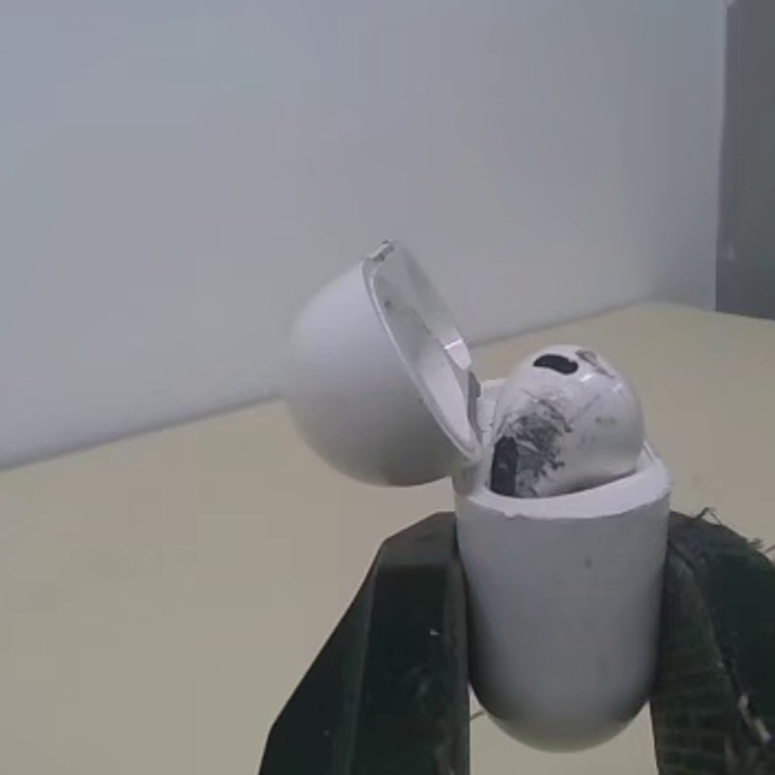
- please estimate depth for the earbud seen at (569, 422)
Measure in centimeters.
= 7.6
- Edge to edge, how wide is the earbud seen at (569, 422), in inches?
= 0.5
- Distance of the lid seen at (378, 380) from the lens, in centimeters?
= 6.9
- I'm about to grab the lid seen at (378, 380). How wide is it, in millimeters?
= 17
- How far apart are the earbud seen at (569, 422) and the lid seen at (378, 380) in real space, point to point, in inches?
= 0.7
